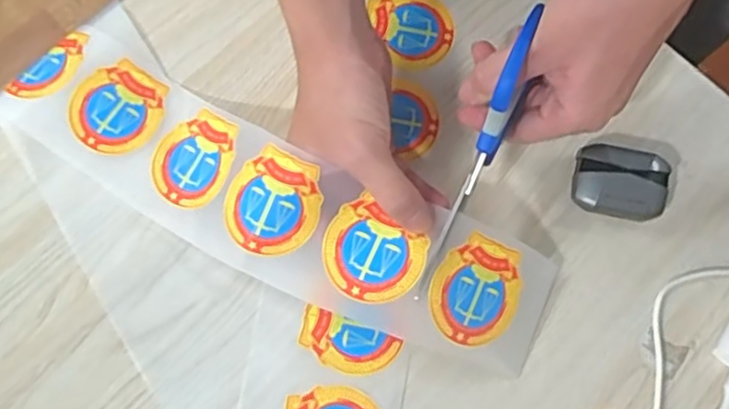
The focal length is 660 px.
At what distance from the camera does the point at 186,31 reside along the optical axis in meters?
0.472

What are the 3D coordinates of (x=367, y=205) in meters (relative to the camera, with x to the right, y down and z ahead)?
(0.001, 0.001, 0.409)

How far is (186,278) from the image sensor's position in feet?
1.416

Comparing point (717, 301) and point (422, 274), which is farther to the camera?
point (717, 301)

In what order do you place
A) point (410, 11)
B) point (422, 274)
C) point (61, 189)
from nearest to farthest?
1. point (422, 274)
2. point (61, 189)
3. point (410, 11)

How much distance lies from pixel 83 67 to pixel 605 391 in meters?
0.415

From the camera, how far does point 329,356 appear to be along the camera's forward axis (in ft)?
1.389

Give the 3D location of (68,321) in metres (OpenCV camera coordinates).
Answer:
(-0.192, 0.076, 0.419)

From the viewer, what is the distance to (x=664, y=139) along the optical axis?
0.470 meters

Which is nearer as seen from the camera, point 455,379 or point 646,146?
point 455,379

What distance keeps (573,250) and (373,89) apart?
180mm

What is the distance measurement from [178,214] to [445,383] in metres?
0.207

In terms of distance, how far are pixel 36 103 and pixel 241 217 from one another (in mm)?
175

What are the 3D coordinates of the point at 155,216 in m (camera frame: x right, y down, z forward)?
(-0.142, 0.008, 0.438)

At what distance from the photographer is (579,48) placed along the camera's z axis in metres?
0.359

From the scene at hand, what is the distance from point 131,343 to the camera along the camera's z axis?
418mm

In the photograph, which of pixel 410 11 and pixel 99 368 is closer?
pixel 99 368

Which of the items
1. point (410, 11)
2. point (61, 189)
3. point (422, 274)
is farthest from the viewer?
point (410, 11)

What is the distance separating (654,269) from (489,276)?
12.2cm

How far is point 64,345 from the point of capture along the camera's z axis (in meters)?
0.417

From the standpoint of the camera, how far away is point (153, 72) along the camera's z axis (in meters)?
0.462

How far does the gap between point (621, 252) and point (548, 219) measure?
5.3cm

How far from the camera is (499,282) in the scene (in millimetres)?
412
